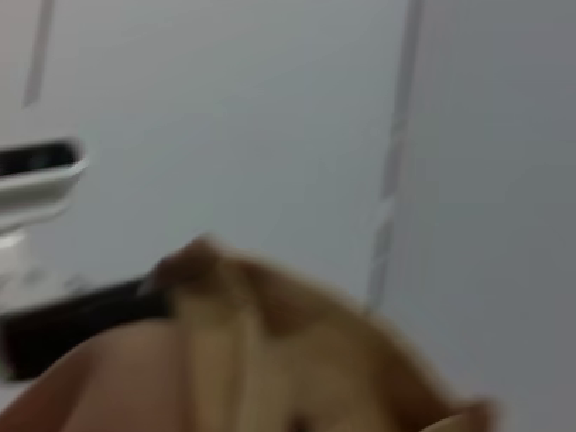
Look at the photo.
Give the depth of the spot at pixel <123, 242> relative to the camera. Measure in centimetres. Maybe 91.0 cm.
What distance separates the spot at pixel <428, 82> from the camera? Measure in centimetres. Its depth is about 99.2 cm.
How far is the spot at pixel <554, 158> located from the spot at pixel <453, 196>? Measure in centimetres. That's roughly 15.0 cm.
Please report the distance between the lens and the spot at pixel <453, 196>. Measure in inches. 36.5 in from the camera.
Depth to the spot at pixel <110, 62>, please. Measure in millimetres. The spot at pixel <110, 62> sits about 898 mm away.
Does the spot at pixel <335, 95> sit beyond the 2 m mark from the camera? no
